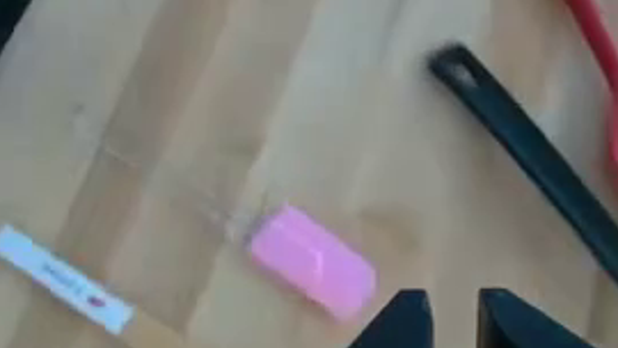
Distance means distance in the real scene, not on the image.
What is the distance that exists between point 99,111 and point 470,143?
0.18 m

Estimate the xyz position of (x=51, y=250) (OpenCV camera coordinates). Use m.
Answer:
(-0.114, 0.035, 0.348)

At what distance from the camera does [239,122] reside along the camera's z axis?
38.0 centimetres

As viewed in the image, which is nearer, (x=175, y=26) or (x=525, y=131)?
(x=525, y=131)

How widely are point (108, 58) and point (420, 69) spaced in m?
0.16

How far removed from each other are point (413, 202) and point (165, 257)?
11.9 cm

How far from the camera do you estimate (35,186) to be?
1.189 feet

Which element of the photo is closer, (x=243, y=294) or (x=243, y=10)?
(x=243, y=294)

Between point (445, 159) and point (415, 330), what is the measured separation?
29.3cm

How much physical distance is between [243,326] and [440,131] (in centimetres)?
13.9

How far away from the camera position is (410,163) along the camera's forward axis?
1.222ft

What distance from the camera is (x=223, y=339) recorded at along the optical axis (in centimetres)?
33.4

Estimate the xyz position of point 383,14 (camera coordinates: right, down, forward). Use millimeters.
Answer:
(42, -87, 410)

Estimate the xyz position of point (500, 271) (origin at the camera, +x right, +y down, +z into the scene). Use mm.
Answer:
(92, 47, 350)

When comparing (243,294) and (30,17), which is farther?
(30,17)

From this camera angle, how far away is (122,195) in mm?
361

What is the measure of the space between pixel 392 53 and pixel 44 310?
21.1 cm

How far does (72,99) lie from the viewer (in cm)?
38.2

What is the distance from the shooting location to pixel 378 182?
0.37 metres

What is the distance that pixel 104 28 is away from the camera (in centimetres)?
40.0

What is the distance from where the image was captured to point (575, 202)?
34.5 centimetres
